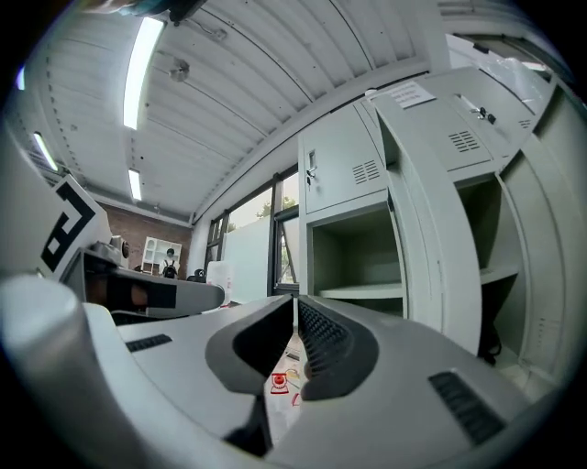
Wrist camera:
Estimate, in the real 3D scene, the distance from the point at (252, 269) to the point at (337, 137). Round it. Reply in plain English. The actual distance between the point at (252, 269) and the point at (337, 137) is close to 1.9 metres.
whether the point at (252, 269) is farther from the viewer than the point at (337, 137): Yep.
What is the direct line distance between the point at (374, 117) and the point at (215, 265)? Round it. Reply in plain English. From the point at (374, 117) to the point at (215, 265) it is 1.6 metres.
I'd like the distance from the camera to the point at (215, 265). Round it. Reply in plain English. The point at (215, 265) lies at roughly 1.3 metres from the camera.
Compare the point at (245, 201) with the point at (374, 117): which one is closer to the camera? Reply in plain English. In this photo, of the point at (245, 201) and the point at (374, 117), the one closer to the camera is the point at (374, 117).
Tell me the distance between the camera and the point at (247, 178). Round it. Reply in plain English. From where the picture was taken, the point at (247, 178) is about 2.1 metres away.
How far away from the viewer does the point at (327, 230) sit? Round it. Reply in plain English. Relative to the camera, the point at (327, 230) sits at a depth of 0.6 metres.
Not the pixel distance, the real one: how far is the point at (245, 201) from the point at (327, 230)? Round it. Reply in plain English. Measured in 3D, the distance from the point at (245, 201) to the point at (327, 230) is 2.3 metres.
